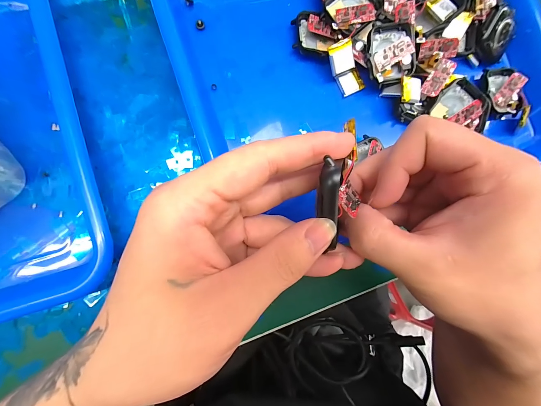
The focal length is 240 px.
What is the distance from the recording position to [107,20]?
0.197 m

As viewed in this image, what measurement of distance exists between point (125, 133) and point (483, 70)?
1.080 ft

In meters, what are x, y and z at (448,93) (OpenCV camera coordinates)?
(0.156, -0.096, 0.210)

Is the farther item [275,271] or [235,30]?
[235,30]

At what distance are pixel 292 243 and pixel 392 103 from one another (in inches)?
7.42

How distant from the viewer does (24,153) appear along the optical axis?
0.175 m

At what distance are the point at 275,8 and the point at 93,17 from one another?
0.150m

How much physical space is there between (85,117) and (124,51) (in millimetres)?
63

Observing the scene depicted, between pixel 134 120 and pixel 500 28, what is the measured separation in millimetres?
324

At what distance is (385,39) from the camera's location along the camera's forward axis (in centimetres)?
20.1

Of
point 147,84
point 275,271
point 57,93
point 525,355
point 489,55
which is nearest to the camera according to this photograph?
point 275,271

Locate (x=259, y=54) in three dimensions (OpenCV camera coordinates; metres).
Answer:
(-0.009, -0.128, 0.207)

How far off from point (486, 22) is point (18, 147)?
1.293ft

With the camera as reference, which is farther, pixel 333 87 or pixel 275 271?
pixel 333 87

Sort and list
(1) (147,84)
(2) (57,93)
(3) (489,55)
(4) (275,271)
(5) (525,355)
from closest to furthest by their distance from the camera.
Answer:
1. (4) (275,271)
2. (5) (525,355)
3. (2) (57,93)
4. (1) (147,84)
5. (3) (489,55)

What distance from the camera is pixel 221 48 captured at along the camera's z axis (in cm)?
20.1

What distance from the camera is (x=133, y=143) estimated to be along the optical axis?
0.619ft

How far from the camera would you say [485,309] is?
0.352 ft

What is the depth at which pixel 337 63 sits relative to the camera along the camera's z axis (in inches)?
7.61

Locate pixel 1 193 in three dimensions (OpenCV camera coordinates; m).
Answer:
(-0.184, -0.006, 0.164)

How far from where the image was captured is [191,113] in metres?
0.169

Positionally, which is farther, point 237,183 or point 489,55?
point 489,55

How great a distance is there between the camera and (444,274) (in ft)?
0.354
